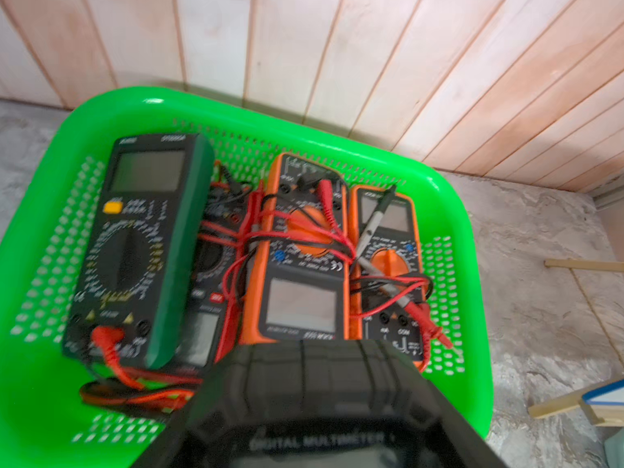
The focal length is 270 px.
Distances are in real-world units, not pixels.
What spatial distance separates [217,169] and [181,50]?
0.391 feet

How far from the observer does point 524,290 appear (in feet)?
1.354

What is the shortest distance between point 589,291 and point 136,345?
2.103ft

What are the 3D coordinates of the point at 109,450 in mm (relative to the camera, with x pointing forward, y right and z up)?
(163, -121, -121)

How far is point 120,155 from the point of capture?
22.6 centimetres

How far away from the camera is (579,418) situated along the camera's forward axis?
0.364m

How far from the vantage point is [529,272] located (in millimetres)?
428

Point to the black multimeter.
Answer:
[312,410]

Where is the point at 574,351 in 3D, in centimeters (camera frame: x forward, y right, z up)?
(40.0, 39.1, -16.3)

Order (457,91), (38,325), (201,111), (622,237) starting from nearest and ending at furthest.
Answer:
(38,325)
(201,111)
(457,91)
(622,237)

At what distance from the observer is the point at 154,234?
0.649ft

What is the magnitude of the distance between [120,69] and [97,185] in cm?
14.4

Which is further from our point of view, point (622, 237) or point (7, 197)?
point (622, 237)

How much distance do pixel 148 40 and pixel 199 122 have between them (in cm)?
9.7

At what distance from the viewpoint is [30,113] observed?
0.981 ft

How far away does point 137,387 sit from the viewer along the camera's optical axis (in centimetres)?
18.9

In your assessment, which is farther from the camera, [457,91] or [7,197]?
[457,91]

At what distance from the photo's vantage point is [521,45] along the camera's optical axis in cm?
28.4
